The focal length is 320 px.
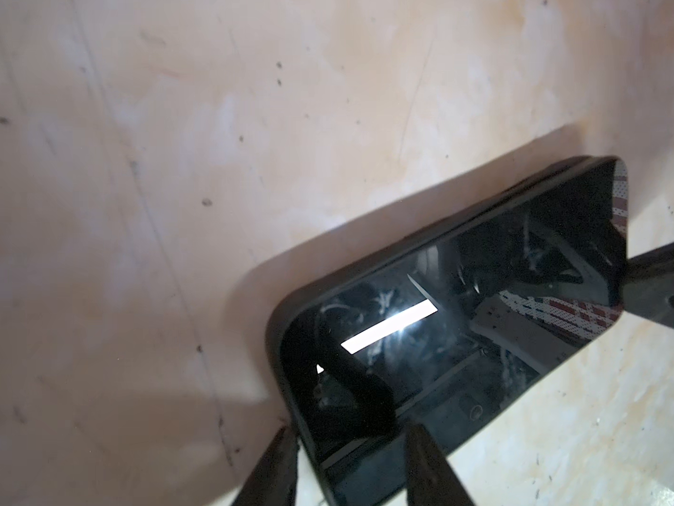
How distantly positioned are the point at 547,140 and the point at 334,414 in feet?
0.41

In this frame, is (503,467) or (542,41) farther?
(503,467)

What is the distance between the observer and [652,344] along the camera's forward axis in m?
0.19

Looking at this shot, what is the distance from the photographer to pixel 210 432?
8.8cm

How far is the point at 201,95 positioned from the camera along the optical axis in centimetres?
7.5

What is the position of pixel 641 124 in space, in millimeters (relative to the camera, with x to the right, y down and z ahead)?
(149, -58, 150)

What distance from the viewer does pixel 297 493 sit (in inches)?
4.00

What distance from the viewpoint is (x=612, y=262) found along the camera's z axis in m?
0.13

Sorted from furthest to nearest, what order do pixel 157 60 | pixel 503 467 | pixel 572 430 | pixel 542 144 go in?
pixel 572 430
pixel 503 467
pixel 542 144
pixel 157 60

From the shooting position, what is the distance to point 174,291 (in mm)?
79

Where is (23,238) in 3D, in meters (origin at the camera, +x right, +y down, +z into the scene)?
(-0.063, -0.003, 0.067)

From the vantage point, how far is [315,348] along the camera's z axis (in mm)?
88

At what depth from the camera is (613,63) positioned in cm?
13.4

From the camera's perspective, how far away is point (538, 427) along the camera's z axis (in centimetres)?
15.1

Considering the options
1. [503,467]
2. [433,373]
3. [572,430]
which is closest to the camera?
[433,373]

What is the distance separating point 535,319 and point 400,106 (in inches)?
3.44

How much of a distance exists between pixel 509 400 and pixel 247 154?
0.12m

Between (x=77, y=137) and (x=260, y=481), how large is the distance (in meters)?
0.08

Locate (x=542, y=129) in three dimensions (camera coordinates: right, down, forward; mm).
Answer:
(80, -45, 121)

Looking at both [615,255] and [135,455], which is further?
[615,255]

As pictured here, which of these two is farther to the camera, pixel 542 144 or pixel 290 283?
pixel 542 144

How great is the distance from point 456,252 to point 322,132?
53 mm

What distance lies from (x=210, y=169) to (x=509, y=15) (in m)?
0.11
